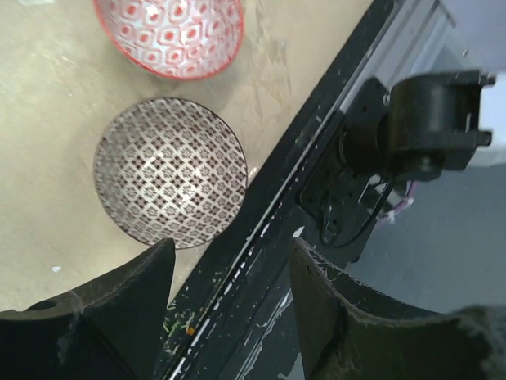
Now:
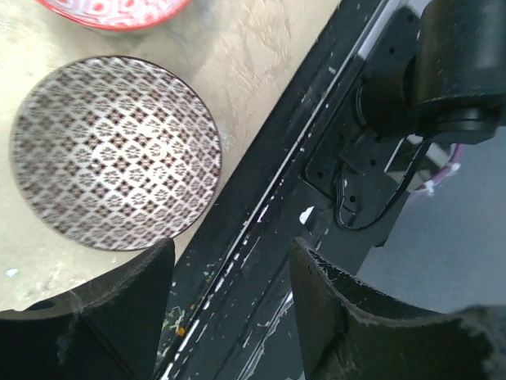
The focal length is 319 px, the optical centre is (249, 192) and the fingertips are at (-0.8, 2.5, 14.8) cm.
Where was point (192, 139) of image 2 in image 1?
[220, 165]
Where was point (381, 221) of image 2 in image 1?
[356, 241]
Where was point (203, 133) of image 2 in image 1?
[233, 161]
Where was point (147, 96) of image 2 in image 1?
[188, 129]
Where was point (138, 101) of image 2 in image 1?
[179, 132]
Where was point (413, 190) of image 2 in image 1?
[379, 217]
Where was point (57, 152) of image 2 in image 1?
[115, 168]
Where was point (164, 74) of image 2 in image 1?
[210, 114]
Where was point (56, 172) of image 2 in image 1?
[114, 183]
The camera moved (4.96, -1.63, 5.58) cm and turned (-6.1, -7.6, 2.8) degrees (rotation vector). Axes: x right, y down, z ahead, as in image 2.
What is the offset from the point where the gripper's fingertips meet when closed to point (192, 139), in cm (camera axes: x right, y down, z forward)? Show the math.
In image 1: (220, 165)
Lens distortion: small
Without the rotation = (220, 165) rotated by (6.1, 7.6, -2.8) degrees = (260, 131)
Parallax in x = 260 - 192 = 68 px
Pixels from centre = 260 - 249 = 11 px
Depth = (focal length × move right - pixels from centre × move ahead) / parallax = (319 × 4.96 - 11 × 5.58) / 68 = (1582.24 - 61.38) / 68 = 1520.86 / 68 = 22.4 cm
Right of the camera = (x - centre x) × depth / focal length = (192 - 249) × 22.4 / 319 = -4.0 cm
Down from the camera = (y - centre y) × depth / focal length = (139 - 192) × 22.4 / 319 = -3.7 cm
Offset = (right, down, depth) - fingertips = (-4.0, -3.7, 22.4) - (-0.8, 2.5, 14.8) = (-3.2, -6.2, 7.6) cm
Would closing now pinch that exact spot? no
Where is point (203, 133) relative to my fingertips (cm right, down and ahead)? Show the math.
In image 1: (233, 161)
Lens distortion: small
Without the rotation = (233, 161) rotated by (6.1, 7.6, -2.8) degrees = (273, 126)
Parallax in x = 273 - 203 = 70 px
Pixels from centre = 273 - 249 = 24 px
Depth = (focal length × move right - pixels from centre × move ahead) / parallax = (319 × 4.96 - 24 × 5.58) / 70 = (1582.24 - 133.92) / 70 = 1448.32 / 70 = 20.7 cm
Right of the camera = (x - centre x) × depth / focal length = (203 - 249) × 20.7 / 319 = -3.0 cm
Down from the camera = (y - centre y) × depth / focal length = (133 - 192) × 20.7 / 319 = -3.8 cm
Offset = (right, down, depth) - fingertips = (-3.0, -3.8, 20.7) - (-0.8, 2.5, 14.8) = (-2.2, -6.3, 5.9) cm
Would closing now pinch that exact spot? no
